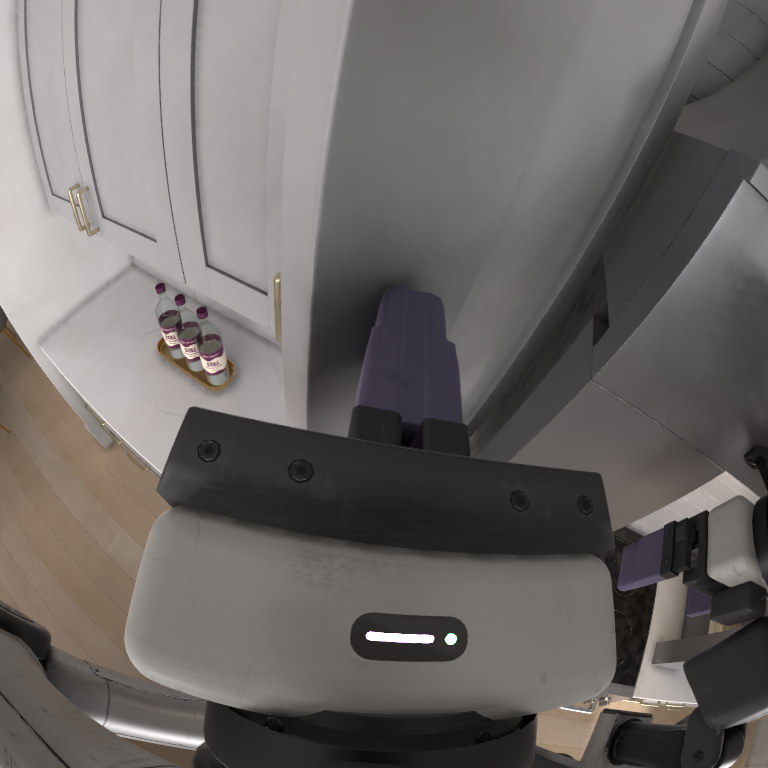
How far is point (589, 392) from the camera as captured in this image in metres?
0.25

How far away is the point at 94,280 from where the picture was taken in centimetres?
125.2

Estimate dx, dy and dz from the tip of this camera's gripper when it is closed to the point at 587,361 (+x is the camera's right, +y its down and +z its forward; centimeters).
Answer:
(15.8, 0.1, 13.1)

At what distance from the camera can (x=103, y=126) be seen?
0.48 meters

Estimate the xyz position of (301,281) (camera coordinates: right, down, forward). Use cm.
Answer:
(-2.3, -2.8, 9.5)

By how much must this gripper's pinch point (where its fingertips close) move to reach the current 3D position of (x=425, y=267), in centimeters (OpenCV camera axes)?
(0.8, -2.1, -0.8)

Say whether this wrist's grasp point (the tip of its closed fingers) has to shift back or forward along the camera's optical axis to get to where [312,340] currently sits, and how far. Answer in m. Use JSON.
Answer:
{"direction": "back", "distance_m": 0.020}

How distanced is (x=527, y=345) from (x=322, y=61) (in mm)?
356

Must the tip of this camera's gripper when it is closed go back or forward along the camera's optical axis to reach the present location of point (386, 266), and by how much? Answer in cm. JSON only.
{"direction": "back", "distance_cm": 2.3}

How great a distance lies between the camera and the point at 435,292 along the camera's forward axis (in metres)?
0.14

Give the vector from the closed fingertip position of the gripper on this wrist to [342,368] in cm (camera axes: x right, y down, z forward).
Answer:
(-2.3, 1.4, 0.6)

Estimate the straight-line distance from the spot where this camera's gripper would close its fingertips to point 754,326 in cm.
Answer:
23.0

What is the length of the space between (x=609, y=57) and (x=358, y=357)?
0.19m

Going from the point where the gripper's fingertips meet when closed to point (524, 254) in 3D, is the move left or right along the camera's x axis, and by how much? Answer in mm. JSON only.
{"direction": "right", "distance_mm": 78}

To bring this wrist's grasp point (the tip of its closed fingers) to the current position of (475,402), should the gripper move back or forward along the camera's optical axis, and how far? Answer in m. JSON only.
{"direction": "forward", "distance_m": 0.318}

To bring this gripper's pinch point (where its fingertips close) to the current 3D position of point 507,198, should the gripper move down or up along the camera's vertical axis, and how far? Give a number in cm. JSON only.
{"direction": "up", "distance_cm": 5.2}

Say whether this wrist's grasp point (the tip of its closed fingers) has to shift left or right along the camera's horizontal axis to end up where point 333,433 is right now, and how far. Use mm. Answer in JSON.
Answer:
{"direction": "left", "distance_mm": 32}

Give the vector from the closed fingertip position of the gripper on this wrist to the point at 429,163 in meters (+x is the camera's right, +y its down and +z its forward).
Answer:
(0.005, -0.039, -0.046)

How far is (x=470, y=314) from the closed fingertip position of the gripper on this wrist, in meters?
0.10

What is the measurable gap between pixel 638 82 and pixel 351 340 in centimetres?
23.0
